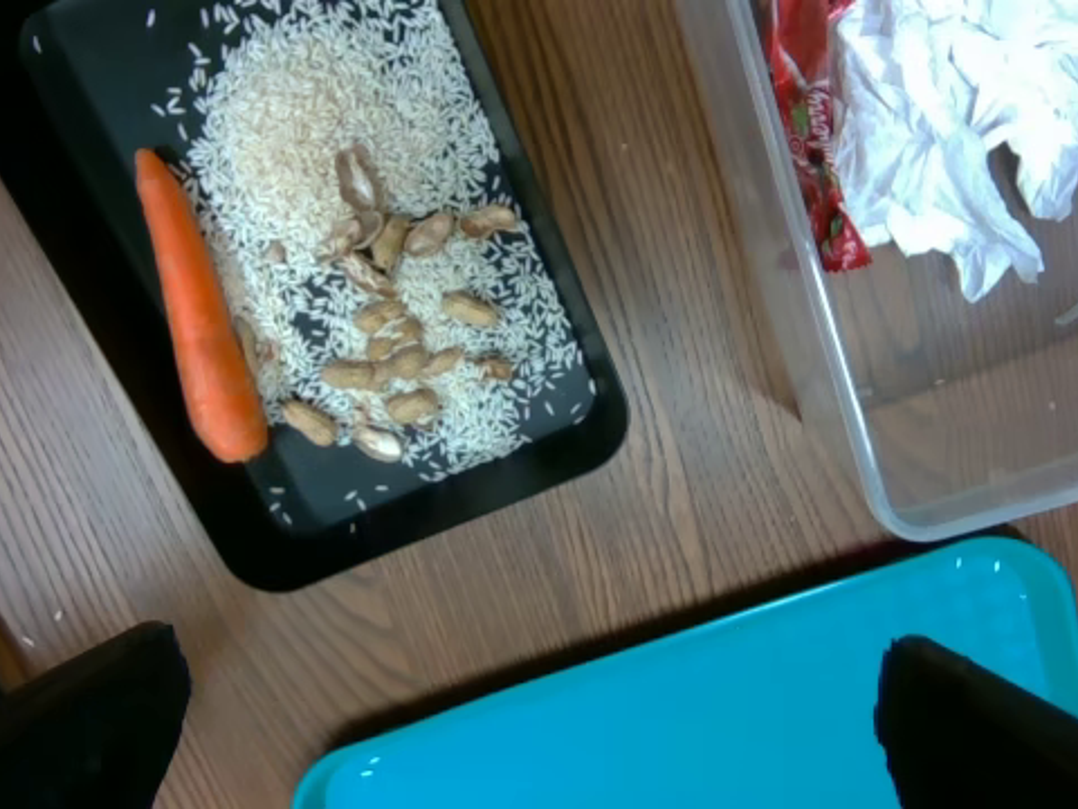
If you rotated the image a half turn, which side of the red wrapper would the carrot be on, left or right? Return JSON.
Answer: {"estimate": "right"}
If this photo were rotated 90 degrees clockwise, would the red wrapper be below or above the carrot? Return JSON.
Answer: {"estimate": "below"}
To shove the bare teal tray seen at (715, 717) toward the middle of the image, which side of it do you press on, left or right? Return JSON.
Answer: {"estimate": "right"}
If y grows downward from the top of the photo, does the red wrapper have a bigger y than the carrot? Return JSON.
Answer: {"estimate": "no"}
